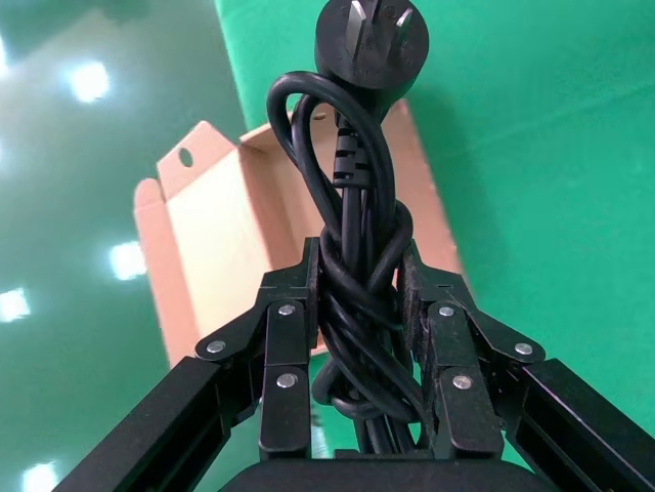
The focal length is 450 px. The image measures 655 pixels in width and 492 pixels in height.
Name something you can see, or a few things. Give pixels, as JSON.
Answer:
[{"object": "power cord", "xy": [356, 297]}]

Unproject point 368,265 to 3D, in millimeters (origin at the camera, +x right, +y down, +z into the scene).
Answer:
(14, 7, 153)

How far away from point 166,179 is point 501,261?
0.406 metres

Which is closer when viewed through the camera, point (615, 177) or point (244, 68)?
point (615, 177)

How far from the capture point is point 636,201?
0.375 meters

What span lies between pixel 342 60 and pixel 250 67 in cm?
43.1

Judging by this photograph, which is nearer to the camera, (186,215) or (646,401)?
(646,401)

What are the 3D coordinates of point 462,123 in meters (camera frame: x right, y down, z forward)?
(0.131, -0.118, 0.429)

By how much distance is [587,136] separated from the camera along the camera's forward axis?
38.9 centimetres

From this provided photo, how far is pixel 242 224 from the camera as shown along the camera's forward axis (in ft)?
1.594

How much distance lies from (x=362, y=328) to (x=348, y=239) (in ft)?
0.099

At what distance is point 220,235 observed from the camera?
0.512 meters

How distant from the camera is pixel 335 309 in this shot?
0.149 meters

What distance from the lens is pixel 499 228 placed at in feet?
1.369

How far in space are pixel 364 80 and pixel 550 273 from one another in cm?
33.4

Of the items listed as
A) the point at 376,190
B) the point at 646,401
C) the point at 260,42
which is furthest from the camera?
the point at 260,42

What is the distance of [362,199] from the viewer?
0.153 meters

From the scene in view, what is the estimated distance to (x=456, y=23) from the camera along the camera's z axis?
43.1 cm
